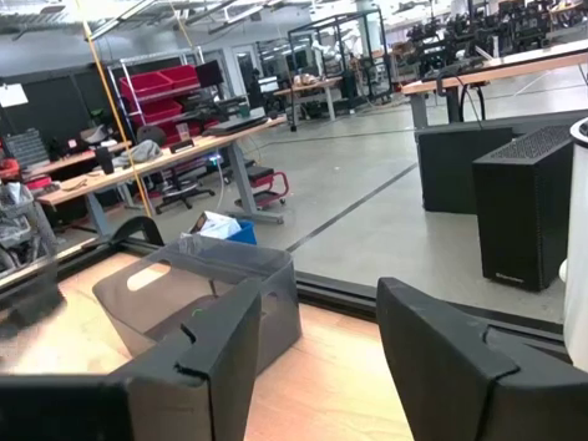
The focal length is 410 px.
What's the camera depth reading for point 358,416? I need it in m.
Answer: 0.289 m.
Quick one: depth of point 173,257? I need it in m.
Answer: 0.482 m.
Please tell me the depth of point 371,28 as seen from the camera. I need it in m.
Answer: 5.268 m.
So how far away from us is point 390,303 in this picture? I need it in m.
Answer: 0.096 m.
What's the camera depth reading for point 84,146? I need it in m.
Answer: 4.633 m.
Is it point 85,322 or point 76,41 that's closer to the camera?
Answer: Point 85,322.
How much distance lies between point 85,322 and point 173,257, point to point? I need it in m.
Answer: 0.166 m.
